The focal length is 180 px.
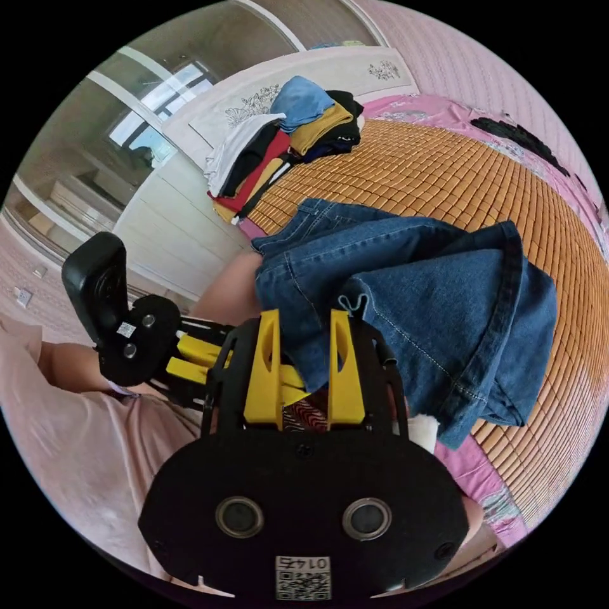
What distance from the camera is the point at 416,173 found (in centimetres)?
35.1

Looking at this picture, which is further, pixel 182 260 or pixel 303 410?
pixel 182 260

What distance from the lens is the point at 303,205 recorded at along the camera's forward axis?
0.394 meters

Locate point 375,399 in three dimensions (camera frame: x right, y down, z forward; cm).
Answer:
(2.8, 3.6, 6.3)

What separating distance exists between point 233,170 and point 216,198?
0.153 meters

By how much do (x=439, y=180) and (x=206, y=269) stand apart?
1529mm

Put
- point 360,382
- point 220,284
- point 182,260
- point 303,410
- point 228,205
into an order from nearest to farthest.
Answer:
1. point 360,382
2. point 220,284
3. point 303,410
4. point 228,205
5. point 182,260

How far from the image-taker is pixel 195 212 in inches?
35.70

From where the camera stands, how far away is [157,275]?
1.046 m

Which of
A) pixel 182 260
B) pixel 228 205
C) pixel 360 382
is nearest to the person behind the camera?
pixel 360 382

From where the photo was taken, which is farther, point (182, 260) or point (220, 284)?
point (182, 260)

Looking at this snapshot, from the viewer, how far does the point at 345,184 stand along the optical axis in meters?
0.438

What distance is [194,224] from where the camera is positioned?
96.3 centimetres

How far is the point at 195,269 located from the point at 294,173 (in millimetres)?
1066

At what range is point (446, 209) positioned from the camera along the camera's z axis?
28.4cm

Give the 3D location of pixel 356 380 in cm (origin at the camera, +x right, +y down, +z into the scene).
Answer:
(2.1, 3.0, 7.0)

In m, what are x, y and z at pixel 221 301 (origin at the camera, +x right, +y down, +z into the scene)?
(-0.161, -0.017, 0.316)

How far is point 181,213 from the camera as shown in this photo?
83.7 cm

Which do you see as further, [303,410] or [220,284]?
[303,410]

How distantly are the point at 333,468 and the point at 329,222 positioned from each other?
384 mm

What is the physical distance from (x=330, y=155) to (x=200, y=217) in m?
0.885

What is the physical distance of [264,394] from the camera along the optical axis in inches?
2.61

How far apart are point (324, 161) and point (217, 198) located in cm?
44.4
